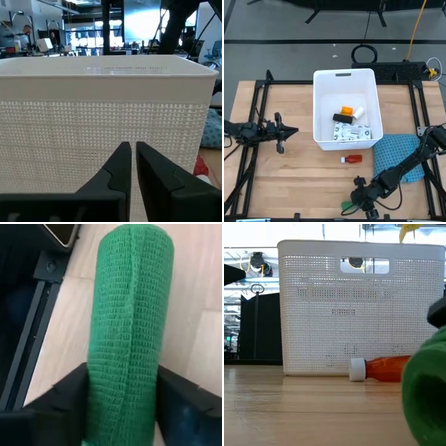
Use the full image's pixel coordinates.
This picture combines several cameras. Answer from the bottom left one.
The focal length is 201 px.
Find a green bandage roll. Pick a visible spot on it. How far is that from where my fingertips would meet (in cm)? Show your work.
Where the fingertips would meet: at (117, 369), depth ≈ 10.9 cm
Green bandage roll: at (129, 322), depth ≈ 8.1 cm
Forward = object depth - fingertip depth = 8.1 - 10.9 = -2.8 cm
Right of the fingertips ≈ 0.2 cm
Down from the fingertips ≈ -2.4 cm
Straight-line distance = sqrt(forward^2 + right^2 + down^2) = sqrt((-2.8)^2 + 0.2^2 + (-2.4)^2) = 3.7 cm
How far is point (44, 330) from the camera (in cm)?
12.4
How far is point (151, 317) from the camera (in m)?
0.082
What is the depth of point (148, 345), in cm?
8.1
